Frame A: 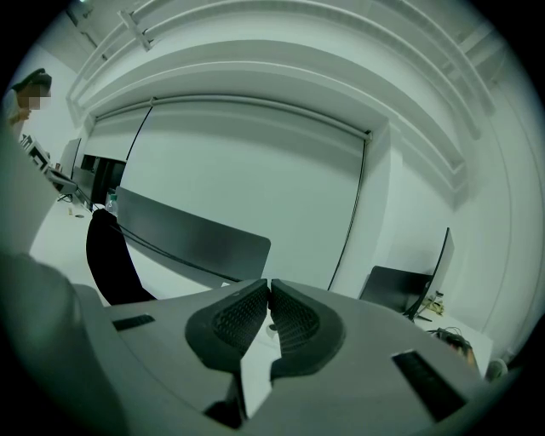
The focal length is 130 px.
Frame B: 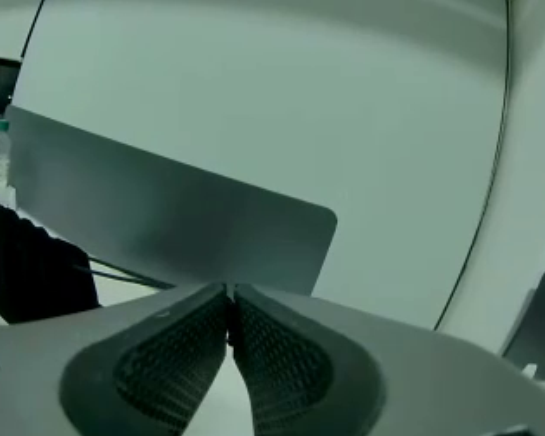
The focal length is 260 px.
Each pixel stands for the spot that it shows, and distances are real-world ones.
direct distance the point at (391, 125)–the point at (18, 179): 93.0 cm
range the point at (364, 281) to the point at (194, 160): 55.0 cm
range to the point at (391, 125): 60.1 cm
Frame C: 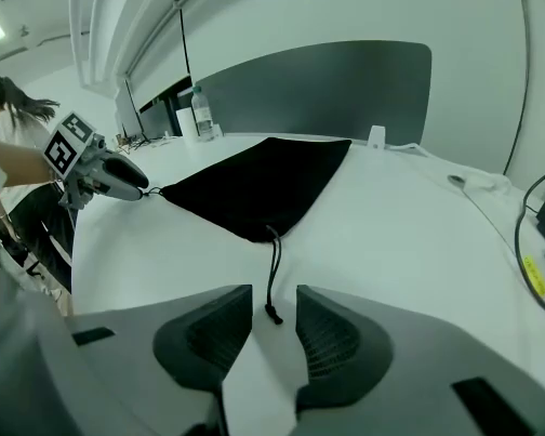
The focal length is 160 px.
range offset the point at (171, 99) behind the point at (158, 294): 112.8 cm
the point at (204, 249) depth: 16.9 cm
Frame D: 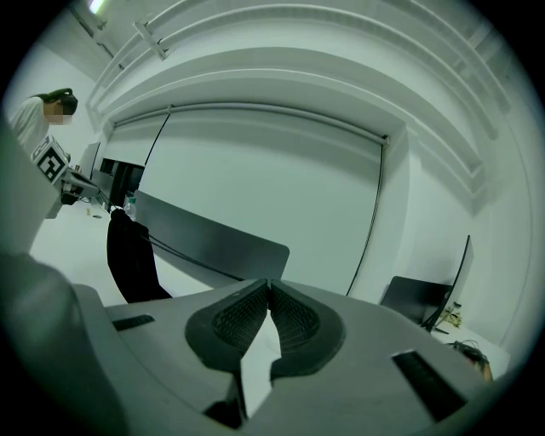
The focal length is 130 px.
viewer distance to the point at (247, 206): 68.7 cm
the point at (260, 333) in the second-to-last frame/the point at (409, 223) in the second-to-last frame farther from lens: the point at (409, 223) in the second-to-last frame
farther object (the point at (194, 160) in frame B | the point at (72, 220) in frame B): the point at (194, 160) in frame B
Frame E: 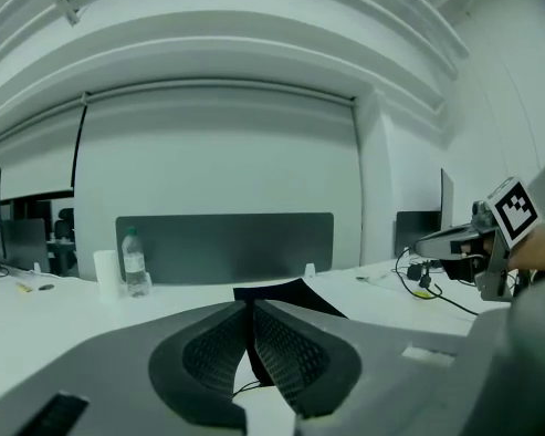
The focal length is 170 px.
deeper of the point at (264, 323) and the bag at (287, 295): the bag at (287, 295)
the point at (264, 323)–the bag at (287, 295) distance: 43.4 cm
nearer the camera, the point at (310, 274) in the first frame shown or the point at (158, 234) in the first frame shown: the point at (158, 234) in the first frame shown
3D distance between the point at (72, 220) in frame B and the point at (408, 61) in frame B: 87.6 cm
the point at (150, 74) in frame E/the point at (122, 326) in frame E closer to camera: the point at (122, 326) in frame E
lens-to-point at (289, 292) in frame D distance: 8.3 cm
